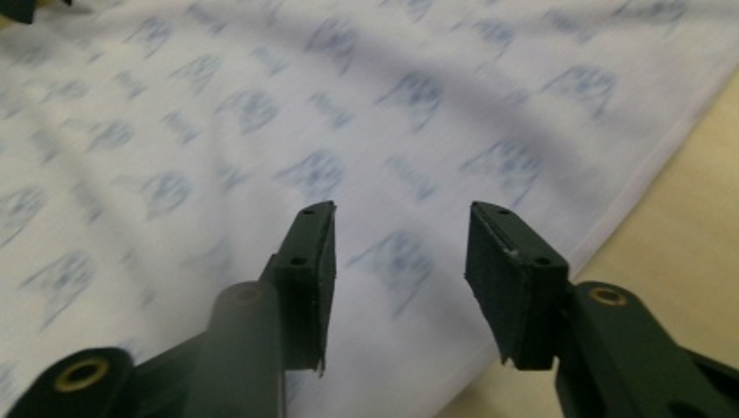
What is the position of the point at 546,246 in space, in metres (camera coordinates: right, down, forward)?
(0.035, 0.008, 0.075)

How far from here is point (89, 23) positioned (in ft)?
0.810

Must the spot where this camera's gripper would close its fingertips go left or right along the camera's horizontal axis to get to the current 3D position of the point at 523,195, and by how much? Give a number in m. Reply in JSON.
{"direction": "right", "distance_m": 0.051}

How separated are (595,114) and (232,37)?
19.1cm

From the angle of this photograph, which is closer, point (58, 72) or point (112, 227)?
point (112, 227)

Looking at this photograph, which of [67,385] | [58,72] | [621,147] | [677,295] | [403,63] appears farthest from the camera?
[58,72]

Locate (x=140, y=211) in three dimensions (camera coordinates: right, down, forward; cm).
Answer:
(-10.2, 0.1, 16.9)

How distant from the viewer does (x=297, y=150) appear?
17.1 cm

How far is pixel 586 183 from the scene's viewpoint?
0.143 m

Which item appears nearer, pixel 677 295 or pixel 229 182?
pixel 677 295

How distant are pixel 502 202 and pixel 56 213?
201 mm

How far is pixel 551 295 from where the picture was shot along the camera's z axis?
68 millimetres

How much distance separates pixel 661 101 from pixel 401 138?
107 mm

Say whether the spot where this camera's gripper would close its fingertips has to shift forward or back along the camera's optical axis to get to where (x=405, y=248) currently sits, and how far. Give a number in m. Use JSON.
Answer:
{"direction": "forward", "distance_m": 0.031}

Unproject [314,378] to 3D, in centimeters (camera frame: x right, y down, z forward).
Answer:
(-1.8, 5.7, 12.7)

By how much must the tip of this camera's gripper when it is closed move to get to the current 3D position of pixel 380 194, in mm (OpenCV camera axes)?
(-4, -12, 42)

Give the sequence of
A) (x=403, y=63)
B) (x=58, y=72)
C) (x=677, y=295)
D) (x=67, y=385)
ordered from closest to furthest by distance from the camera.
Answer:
(x=67, y=385)
(x=677, y=295)
(x=403, y=63)
(x=58, y=72)

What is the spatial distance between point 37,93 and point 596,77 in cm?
30.0

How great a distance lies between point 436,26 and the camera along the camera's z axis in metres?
0.192

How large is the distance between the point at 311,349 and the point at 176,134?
0.507ft

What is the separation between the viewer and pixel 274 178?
0.166 metres

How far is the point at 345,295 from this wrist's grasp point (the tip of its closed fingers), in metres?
0.040

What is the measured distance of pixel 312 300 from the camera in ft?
0.234

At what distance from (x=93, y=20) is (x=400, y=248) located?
0.261m

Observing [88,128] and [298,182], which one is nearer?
[298,182]

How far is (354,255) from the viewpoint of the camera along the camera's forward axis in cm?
14.5

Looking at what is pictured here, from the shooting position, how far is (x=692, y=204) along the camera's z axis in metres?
0.134
